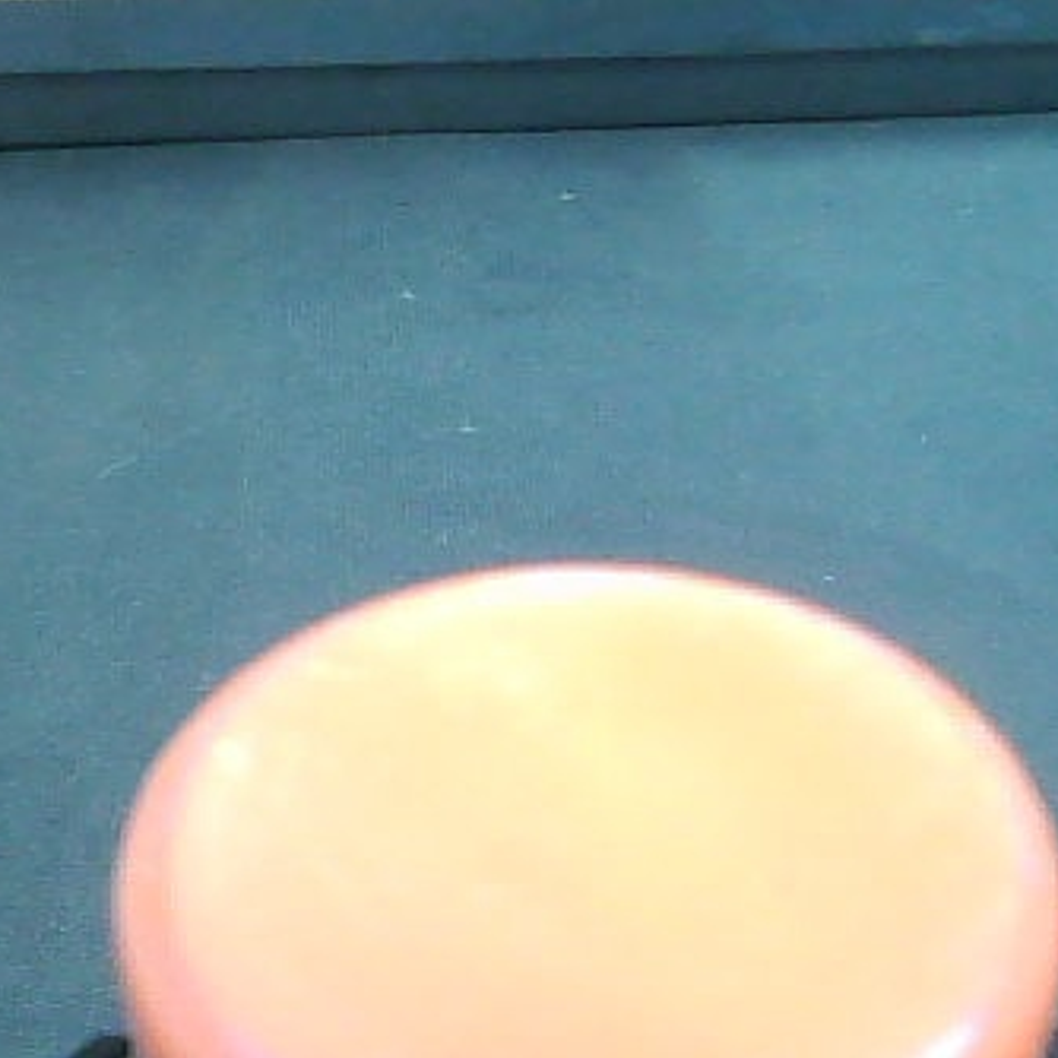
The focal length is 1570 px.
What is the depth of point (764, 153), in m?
0.85
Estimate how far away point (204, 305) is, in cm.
72.8
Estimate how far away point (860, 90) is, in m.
0.89
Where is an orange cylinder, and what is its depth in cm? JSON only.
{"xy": [597, 951], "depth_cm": 7.4}
